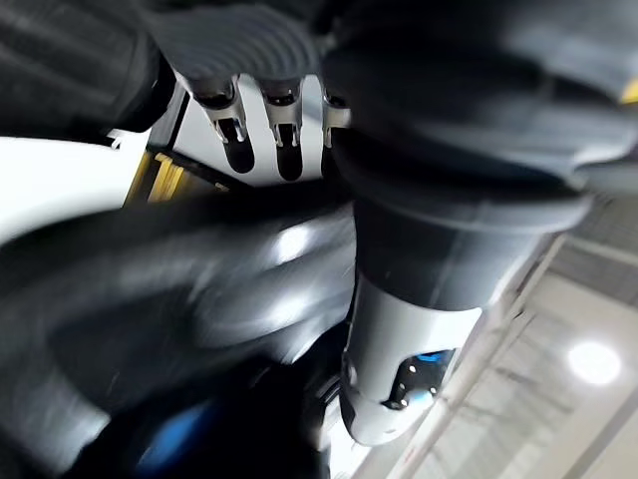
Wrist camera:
- how far the spot at pixel 266,319 from the spot at pixel 188,258
Report lengths in cm.
- 4.0 cm
- Estimate depth: the spot at pixel 216,18. Report lengths in cm.
- 7.0 cm
- Estimate depth: the spot at pixel 229,363. Report lengths in cm.
- 12.9 cm
- Find the distance between the spot at pixel 266,319 and the camera. Report lengths in cm.
- 12.7 cm
- Say whether the spot at pixel 188,258 is located less than 7.9 cm from the camera that shot this. Reply YES or NO.
- NO
- closer to camera: the spot at pixel 401,91 or the spot at pixel 142,456?
- the spot at pixel 401,91
